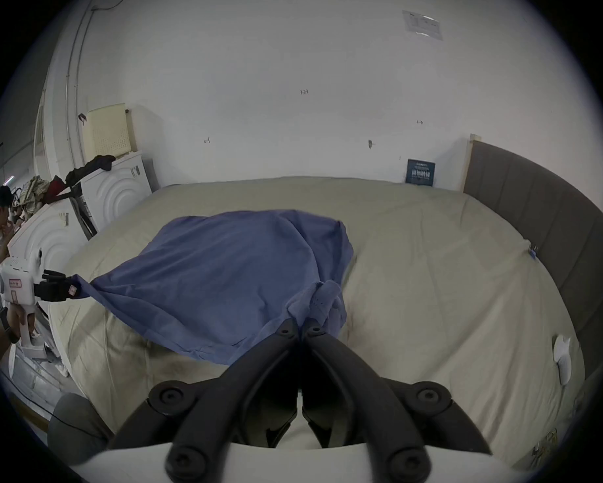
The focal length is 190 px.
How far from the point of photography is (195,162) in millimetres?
1075

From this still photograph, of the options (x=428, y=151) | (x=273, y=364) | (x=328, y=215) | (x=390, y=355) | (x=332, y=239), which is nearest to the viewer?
(x=273, y=364)

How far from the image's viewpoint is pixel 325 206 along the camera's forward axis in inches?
24.35

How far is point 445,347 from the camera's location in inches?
8.09

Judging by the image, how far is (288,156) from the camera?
3.177 ft

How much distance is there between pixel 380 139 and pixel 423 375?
99.9cm

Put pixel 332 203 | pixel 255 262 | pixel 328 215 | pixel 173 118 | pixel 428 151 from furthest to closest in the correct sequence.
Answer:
pixel 173 118, pixel 428 151, pixel 332 203, pixel 328 215, pixel 255 262

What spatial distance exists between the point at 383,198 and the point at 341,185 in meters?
0.223

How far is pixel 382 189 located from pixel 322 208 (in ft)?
1.128

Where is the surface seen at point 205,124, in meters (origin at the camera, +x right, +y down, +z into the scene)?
(-0.597, -0.731, 0.920)

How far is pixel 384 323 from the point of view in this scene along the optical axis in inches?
10.35

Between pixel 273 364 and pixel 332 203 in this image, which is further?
pixel 332 203

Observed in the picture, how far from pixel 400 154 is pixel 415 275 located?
0.802m

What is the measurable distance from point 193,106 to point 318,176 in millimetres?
939

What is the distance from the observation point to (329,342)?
0.079m

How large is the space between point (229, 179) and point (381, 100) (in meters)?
1.001

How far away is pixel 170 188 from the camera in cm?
102.6

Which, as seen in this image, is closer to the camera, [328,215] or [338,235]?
[338,235]

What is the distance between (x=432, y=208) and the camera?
567 mm

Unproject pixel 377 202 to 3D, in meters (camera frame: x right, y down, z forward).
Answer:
(0.274, -0.139, 0.627)

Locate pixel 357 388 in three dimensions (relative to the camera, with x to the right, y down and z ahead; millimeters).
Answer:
(19, 50, 49)

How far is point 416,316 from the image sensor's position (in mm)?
263

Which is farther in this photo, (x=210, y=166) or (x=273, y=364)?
(x=210, y=166)
